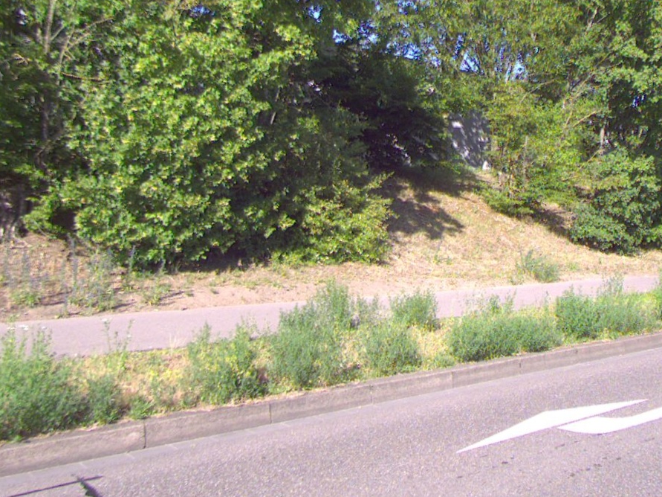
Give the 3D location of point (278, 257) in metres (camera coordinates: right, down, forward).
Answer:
(-0.84, 0.13, 12.15)

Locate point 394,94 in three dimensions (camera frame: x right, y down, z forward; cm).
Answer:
(151, -346, 1702)

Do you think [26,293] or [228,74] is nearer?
[26,293]

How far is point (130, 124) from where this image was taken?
9.79 m

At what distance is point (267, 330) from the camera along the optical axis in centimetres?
768

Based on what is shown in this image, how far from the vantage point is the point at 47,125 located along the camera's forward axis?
10925mm

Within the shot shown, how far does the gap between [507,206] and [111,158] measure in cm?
1102

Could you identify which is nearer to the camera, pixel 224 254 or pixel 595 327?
pixel 595 327

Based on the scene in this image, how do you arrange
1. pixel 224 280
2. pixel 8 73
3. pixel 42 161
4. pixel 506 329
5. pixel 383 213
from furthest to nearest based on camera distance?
pixel 383 213, pixel 42 161, pixel 224 280, pixel 8 73, pixel 506 329

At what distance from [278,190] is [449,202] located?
252 inches

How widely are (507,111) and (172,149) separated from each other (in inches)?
418

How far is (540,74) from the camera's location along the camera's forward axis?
21.8 metres

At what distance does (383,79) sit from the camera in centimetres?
1658

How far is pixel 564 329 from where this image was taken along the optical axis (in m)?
8.58

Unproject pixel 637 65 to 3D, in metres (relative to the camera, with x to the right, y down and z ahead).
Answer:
(6.92, -3.96, 16.10)

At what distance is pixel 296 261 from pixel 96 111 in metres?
3.86

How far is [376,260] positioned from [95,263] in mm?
5399

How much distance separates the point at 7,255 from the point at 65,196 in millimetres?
1016

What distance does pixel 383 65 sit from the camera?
18.8 meters

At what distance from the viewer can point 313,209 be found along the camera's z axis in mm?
12481

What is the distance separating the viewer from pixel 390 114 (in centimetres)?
1699

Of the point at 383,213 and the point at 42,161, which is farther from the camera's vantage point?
the point at 383,213

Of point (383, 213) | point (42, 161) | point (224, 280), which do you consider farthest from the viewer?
point (383, 213)
